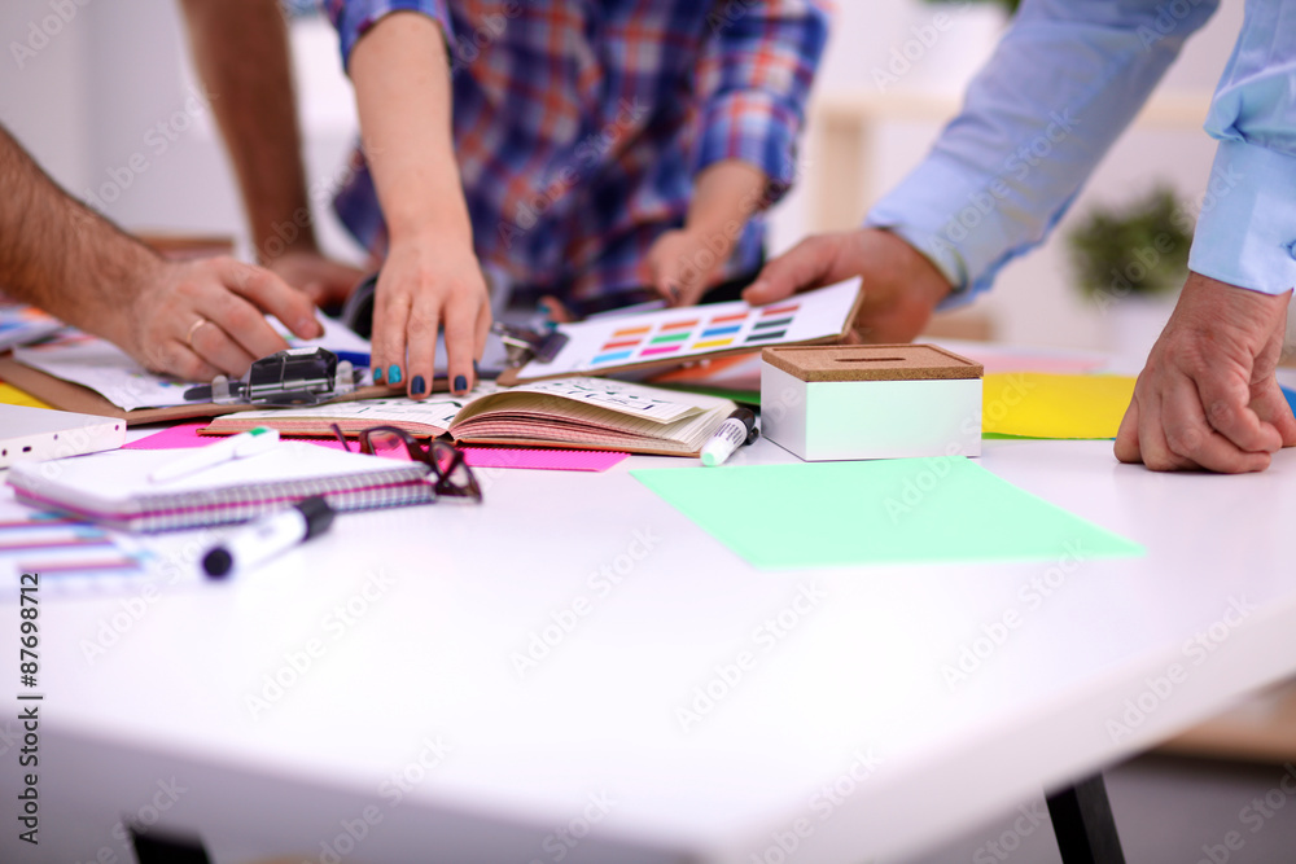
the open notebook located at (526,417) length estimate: 11.7 inches
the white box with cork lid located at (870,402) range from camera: 32.2 inches
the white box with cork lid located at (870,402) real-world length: 4.7 inches
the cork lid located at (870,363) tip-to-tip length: 4.9 inches
